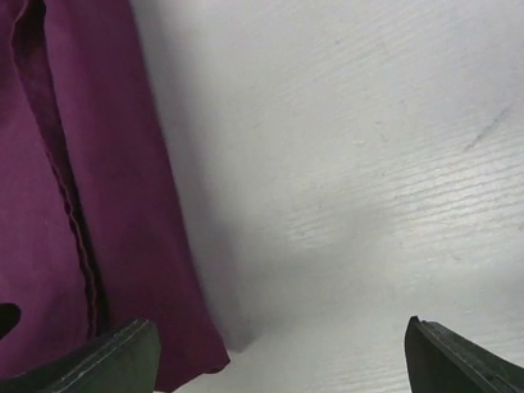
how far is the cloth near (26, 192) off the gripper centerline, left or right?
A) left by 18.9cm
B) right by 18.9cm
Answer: A) left by 18.9cm
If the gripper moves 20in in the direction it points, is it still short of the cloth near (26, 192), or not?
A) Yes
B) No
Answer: B) No
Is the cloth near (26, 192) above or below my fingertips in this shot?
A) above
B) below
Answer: A) above
